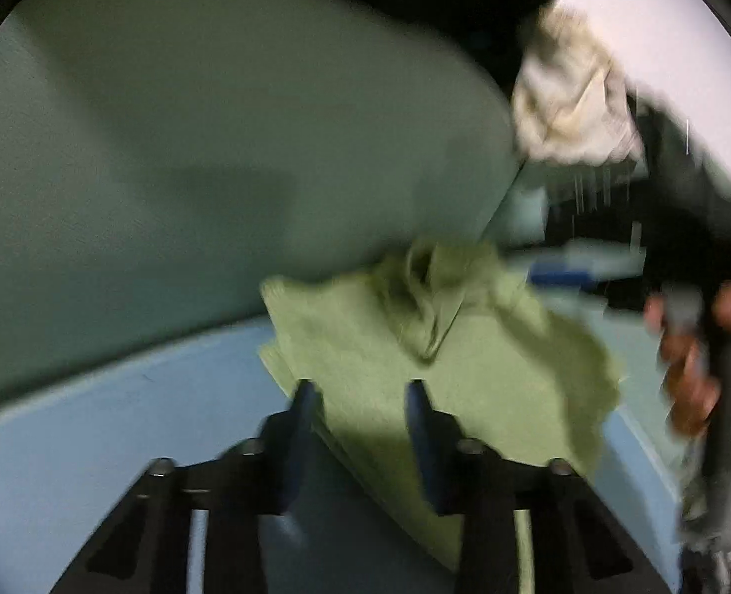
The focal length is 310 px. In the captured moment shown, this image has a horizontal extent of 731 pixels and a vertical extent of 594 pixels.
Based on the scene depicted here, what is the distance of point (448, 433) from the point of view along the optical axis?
0.275 ft

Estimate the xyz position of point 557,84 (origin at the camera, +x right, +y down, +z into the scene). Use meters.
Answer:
(0.208, -0.229, 0.221)

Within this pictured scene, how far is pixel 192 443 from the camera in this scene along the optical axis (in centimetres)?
10.5

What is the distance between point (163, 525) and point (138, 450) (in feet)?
0.234

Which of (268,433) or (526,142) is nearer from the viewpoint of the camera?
(268,433)

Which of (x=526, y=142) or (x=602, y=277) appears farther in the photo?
(x=526, y=142)

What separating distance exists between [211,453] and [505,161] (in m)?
0.352

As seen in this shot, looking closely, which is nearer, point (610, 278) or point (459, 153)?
point (610, 278)

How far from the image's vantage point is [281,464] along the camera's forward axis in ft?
0.234

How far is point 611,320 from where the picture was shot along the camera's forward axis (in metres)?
0.278

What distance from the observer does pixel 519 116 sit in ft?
0.872

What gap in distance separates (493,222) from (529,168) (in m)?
0.085

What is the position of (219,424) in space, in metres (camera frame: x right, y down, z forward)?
(-0.065, 0.057, 0.117)

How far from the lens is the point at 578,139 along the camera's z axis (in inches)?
9.32

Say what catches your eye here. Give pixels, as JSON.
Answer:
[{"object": "blue mat", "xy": [90, 441]}, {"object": "folded green garment", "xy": [488, 367]}, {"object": "green cushion", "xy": [215, 143]}]

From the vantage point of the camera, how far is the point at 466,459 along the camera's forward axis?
71 mm

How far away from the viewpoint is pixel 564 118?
0.235m

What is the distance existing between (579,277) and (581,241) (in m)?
0.044
